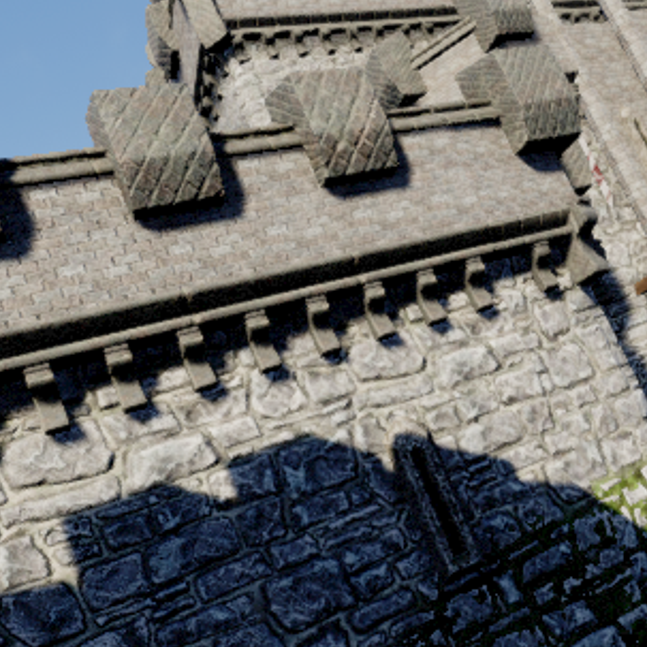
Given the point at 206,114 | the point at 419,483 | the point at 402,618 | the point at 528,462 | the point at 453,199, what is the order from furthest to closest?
the point at 206,114 > the point at 453,199 > the point at 528,462 > the point at 419,483 > the point at 402,618

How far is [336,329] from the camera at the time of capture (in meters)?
11.0

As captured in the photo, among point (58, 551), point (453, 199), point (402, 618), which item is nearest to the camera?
point (58, 551)

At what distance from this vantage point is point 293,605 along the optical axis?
9.00 metres

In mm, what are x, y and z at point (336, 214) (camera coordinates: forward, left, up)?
(11274, -250, 1676)

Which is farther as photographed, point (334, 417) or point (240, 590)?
point (334, 417)

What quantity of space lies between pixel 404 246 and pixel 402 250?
8 cm

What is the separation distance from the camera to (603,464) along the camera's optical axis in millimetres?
11212

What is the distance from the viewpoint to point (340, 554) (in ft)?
31.0

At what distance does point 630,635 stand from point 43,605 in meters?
8.64

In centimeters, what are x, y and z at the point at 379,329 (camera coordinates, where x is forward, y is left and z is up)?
(1095, -92, -15)

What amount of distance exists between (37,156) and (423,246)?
230 inches

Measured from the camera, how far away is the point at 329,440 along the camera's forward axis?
10.1 metres

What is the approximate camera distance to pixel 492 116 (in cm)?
1302

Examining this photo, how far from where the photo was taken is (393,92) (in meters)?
21.2

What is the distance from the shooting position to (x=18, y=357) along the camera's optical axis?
30.0 feet

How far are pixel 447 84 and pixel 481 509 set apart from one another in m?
14.7

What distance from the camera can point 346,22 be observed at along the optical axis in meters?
24.2

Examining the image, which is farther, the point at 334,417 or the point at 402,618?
the point at 334,417

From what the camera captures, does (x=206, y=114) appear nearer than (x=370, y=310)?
No

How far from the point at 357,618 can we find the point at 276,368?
3805 millimetres

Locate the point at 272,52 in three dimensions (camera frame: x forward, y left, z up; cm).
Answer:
(2290, 148, 830)

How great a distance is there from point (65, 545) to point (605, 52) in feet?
70.5
